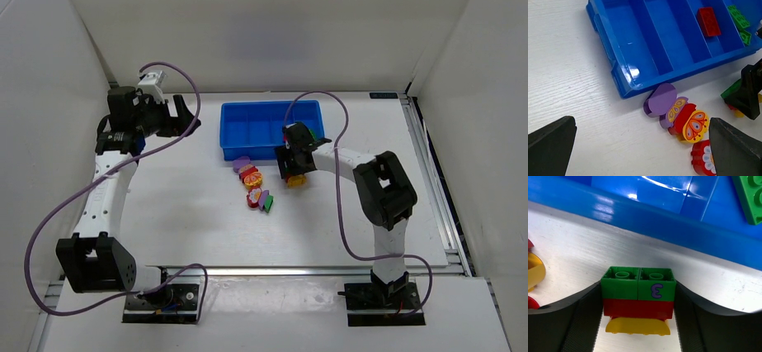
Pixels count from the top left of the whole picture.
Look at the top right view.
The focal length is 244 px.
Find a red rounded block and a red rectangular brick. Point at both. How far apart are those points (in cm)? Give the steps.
Red rounded block: pixel (702, 159), depth: about 42.2 cm
Red rectangular brick: pixel (708, 21), depth: about 50.7 cm
Difference across the image: about 26.5 cm
Depth difference = 50.7 - 42.2 = 8.5 cm
Straight-line distance = sqrt(difference across the image^2 + depth difference^2) = sqrt(26.5^2 + 8.5^2) = 27.8 cm
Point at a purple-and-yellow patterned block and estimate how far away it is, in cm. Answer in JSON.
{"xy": [676, 112], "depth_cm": 42.5}
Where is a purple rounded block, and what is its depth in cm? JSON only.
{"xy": [660, 99], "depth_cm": 42.2}
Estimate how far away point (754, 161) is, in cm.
8.4
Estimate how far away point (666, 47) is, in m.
0.480
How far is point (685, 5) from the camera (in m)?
0.459
